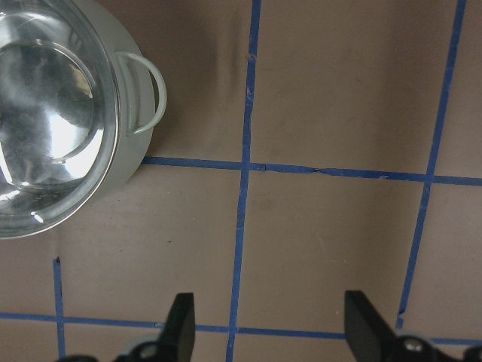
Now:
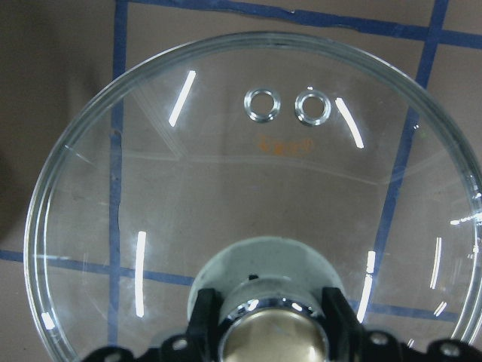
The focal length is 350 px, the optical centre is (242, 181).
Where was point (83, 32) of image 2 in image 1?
out of view
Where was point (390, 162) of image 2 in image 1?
[440, 66]
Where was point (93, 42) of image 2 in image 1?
out of view
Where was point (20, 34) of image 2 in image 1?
out of view
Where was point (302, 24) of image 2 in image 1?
out of view
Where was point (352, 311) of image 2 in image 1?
on the gripper
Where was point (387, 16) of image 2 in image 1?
out of view
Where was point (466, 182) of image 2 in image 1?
out of view
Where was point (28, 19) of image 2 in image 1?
out of view
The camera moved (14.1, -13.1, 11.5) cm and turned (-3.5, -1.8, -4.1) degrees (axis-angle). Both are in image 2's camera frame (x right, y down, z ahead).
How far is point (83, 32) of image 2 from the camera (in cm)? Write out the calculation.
Same point in image 1: out of view, so can't triangulate
Estimated depth ≈ 27.2 cm
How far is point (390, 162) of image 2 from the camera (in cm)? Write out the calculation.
Same point in image 1: (440, 66)
Lens distortion: small
Without the rotation = (440, 66) rotated by (3.5, 1.8, 4.1) degrees = (468, 55)
Shift in y = 55 - 162 = -107 px
Pixels from centre = 55 - 181 = -126 px
Depth = (focal length × move down - pixels from centre × move ahead) / shift = (350 × (-13.1) - (-126) × 11.5) / (-107) = (-4585 - (-1449)) / (-107) = -3136 / (-107) = 29.3 cm
